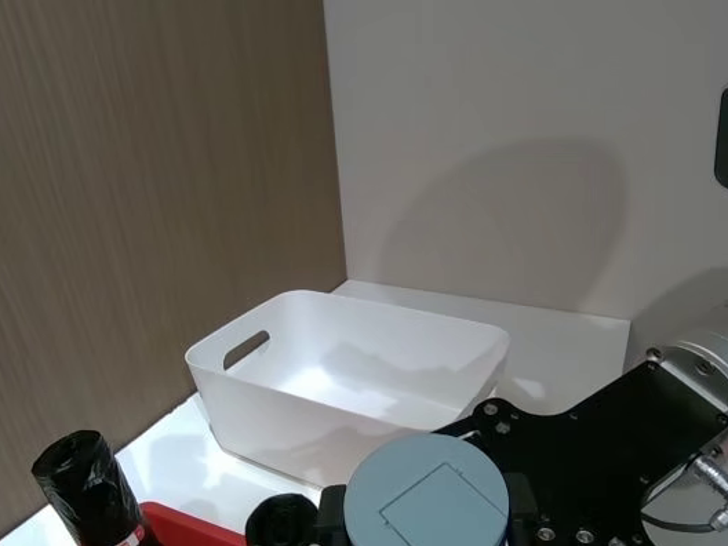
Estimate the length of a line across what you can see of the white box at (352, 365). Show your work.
True size ≈ 27.7 cm
Edge pixels: (218, 441), (440, 316)
Size in pixels = √((440 − 218)² + (441 − 316)²) = 255 px
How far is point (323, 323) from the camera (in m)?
0.683
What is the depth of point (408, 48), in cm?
73.7
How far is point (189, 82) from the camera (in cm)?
58.8
